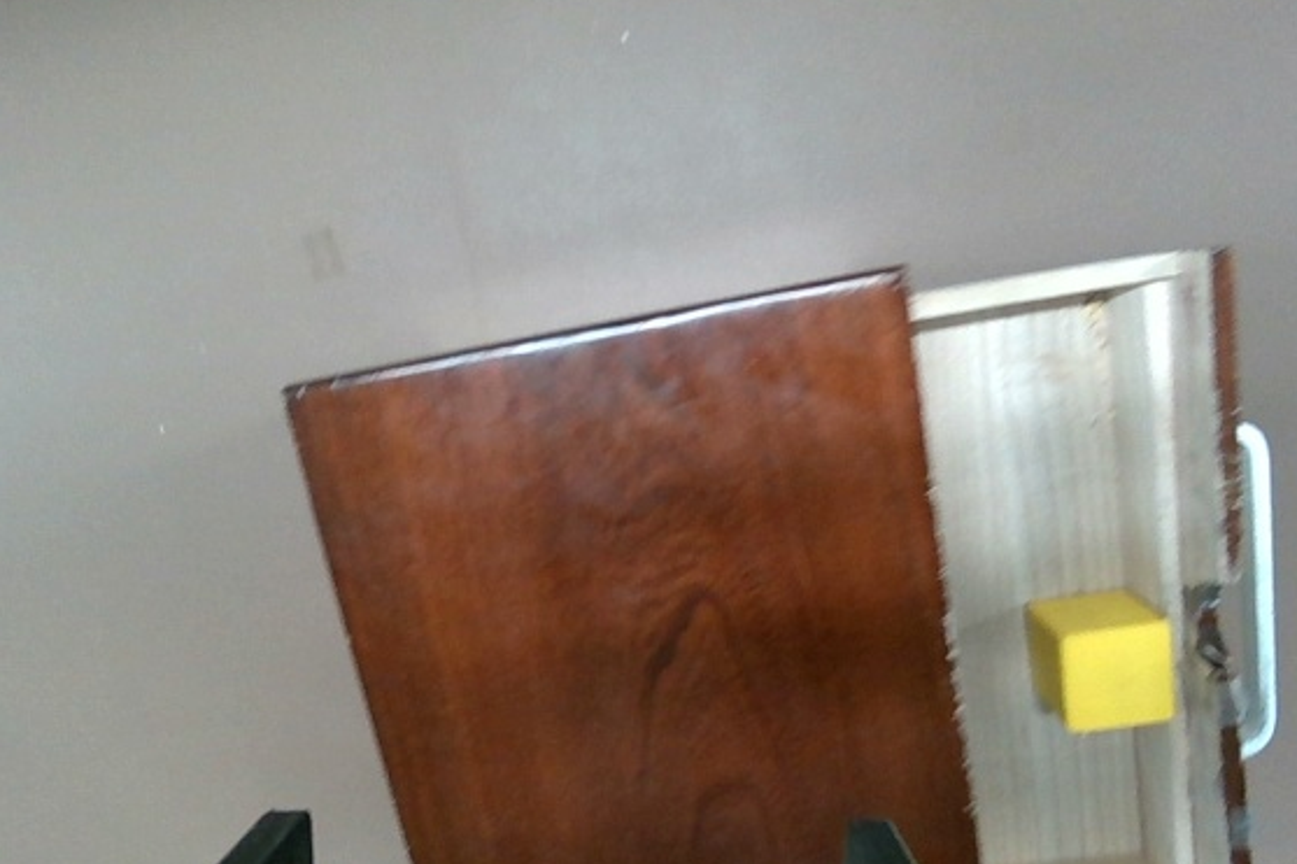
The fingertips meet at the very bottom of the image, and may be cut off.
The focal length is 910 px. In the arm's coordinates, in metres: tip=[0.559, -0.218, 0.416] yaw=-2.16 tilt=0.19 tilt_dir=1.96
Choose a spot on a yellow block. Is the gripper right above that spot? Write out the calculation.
Yellow block: at (1100, 648)
Spot straight below the gripper: (669, 521)
Error right in the image: about 0.194 m
Error up in the image: about -0.070 m
Image right, in the arm's axes = (cos(yaw), sin(yaw)) = (cos(-2.16), sin(-2.16)) = (-0.556, -0.831)
Image up, in the arm's axes = (-sin(yaw), cos(yaw)) = (0.831, -0.556)
Move = error right * image right + error up * image up = 0.194 * (-0.556, -0.831) + (-0.070) * (0.831, -0.556) = (-0.166, -0.122) m
New position = tip + move = (0.559, -0.218) + (-0.166, -0.122) = (0.393, -0.340) m
Distance to move = sqrt((-0.166)^2 + (-0.122)^2) = 0.206 m
Lined up (within 0.02 m)? 0.206 >= 0.02, so no
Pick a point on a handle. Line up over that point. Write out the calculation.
Handle: at (1260, 732)
Spot straight below the gripper: (669, 521)
Error right in the image: about 0.284 m
Error up in the image: about -0.123 m
Image right, in the arm's axes = (cos(yaw), sin(yaw)) = (cos(-2.16), sin(-2.16)) = (-0.556, -0.831)
Image up, in the arm's axes = (-sin(yaw), cos(yaw)) = (0.831, -0.556)
Move = error right * image right + error up * image up = 0.284 * (-0.556, -0.831) + (-0.123) * (0.831, -0.556) = (-0.260, -0.168) m
New position = tip + move = (0.559, -0.218) + (-0.260, -0.168) = (0.299, -0.386) m
Distance to move = sqrt((-0.260)^2 + (-0.168)^2) = 0.310 m
Lined up to begin with (within 0.02 m)? 0.310 >= 0.02, so no
